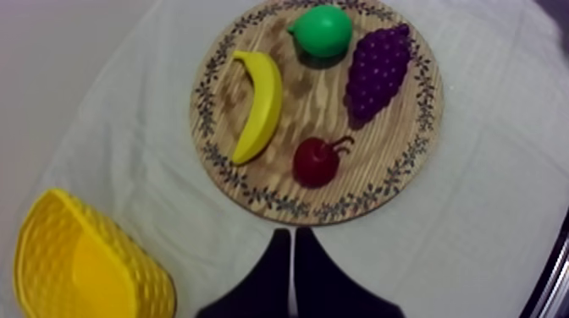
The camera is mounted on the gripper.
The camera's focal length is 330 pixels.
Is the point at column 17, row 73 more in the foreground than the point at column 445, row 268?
No

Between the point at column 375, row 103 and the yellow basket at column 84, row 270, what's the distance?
My estimate is 48.7 cm.

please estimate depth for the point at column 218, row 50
Roughly 46.4 cm.

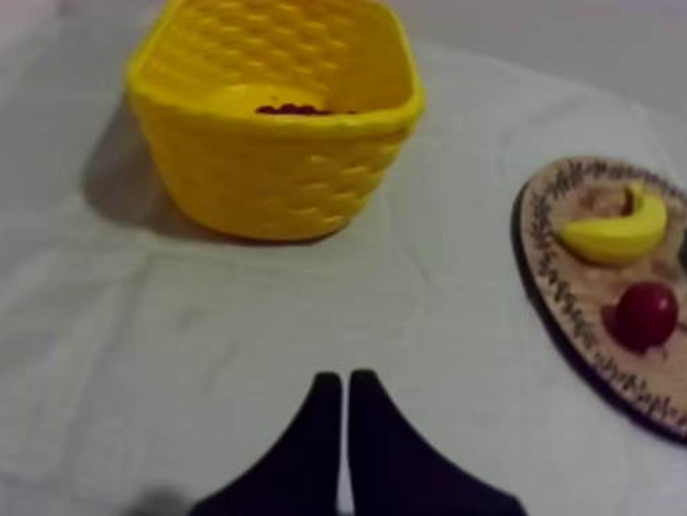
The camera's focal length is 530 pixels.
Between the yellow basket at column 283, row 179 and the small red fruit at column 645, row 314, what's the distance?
My estimate is 26.3 cm.

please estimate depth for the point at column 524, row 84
Roughly 62.3 cm.

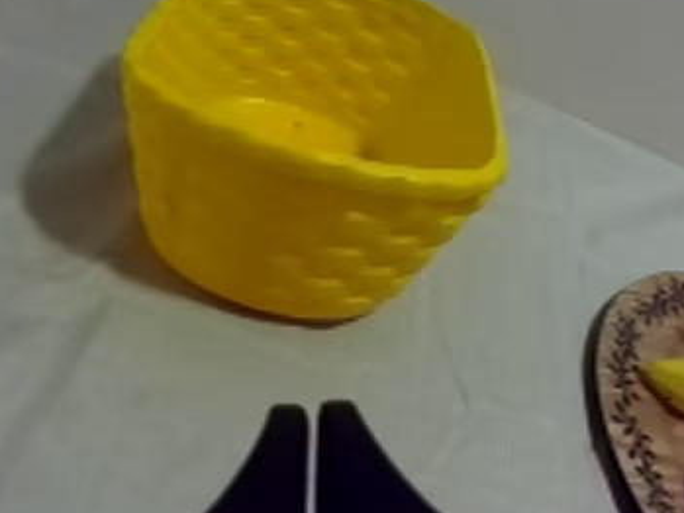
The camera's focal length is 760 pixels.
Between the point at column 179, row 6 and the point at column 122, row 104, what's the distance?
My estimate is 11.3 cm.

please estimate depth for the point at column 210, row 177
Roughly 32.1 cm.

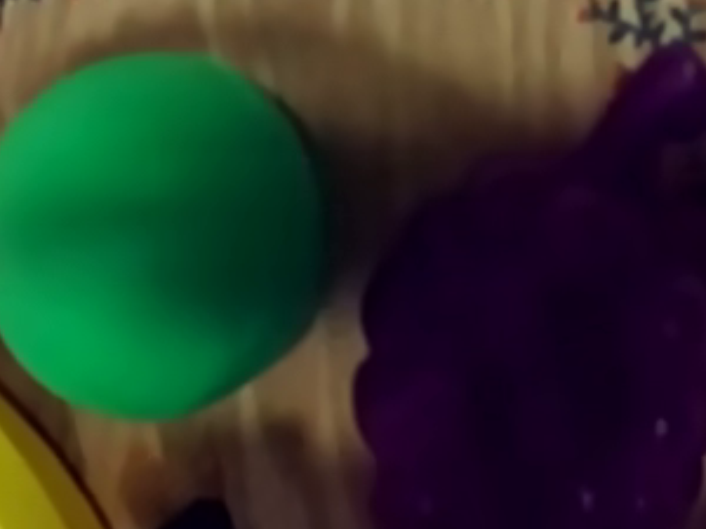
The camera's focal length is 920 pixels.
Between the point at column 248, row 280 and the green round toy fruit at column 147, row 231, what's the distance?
My estimate is 2.0 cm.

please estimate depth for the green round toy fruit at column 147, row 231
Roughly 15.2 cm.

